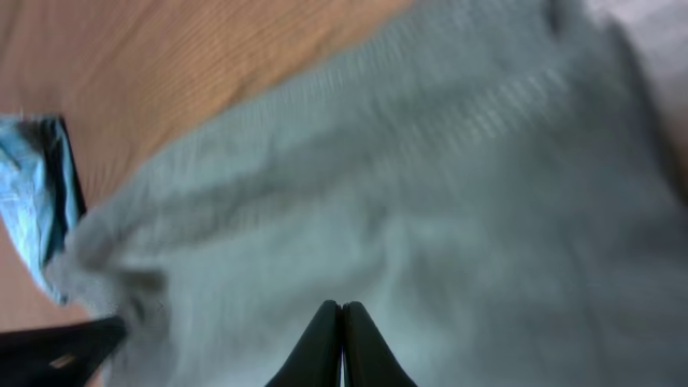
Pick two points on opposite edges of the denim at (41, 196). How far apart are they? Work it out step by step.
Physical size ≈ 22.0 cm
Endpoints: (41, 117), (41, 288)
Apparent size = 288 − 117 = 171 px
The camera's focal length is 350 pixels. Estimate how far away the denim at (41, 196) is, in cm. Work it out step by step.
Depth = focal length × physical size / apparent size = 350 × 22.0 / 171 = 45.0 cm
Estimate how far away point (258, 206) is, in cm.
22.2
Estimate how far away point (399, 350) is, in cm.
17.2
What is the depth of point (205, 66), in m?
0.23
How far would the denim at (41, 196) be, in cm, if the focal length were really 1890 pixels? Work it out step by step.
Depth = focal length × physical size / apparent size = 1890 × 22.0 / 171 = 243.2 cm
